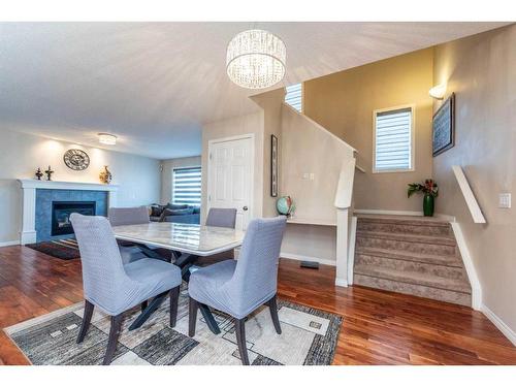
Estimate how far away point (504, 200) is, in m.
1.794
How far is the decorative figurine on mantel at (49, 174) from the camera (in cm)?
503.1
